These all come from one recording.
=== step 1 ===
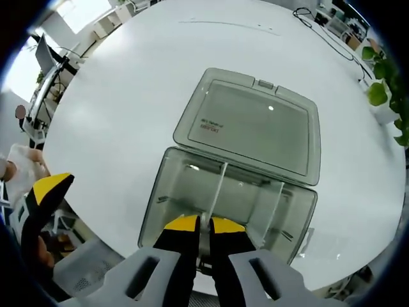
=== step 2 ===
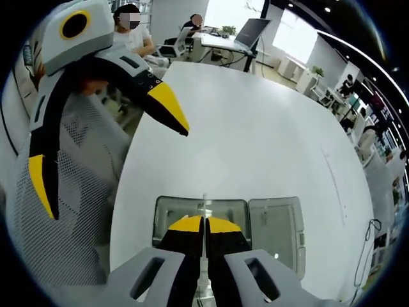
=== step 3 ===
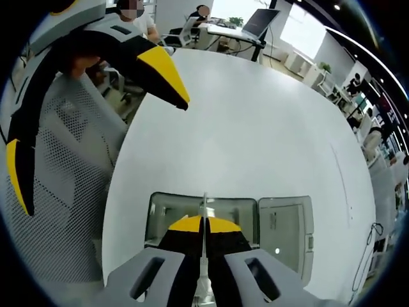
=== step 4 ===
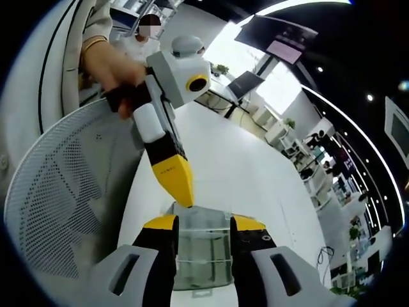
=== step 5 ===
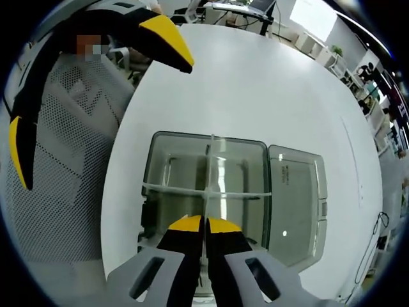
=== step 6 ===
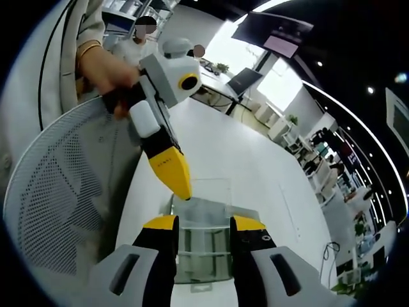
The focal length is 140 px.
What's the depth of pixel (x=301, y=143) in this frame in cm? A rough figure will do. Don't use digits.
Three hundred two centimetres.
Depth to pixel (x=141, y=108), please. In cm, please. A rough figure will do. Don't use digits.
Ten centimetres.
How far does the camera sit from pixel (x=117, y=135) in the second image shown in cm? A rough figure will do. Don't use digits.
Twenty-two centimetres.
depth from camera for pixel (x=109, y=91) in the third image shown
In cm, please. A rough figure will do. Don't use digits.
One hundred thirty-four centimetres.
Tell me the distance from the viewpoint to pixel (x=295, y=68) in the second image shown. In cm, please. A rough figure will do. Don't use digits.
Two hundred ninety-one centimetres.
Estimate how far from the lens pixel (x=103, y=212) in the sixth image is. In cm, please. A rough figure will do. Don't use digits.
Eighteen centimetres.
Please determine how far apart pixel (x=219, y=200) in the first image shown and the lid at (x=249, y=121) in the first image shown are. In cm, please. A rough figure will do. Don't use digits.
Ten centimetres.
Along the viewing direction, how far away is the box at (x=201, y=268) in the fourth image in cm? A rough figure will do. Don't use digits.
Twenty centimetres.
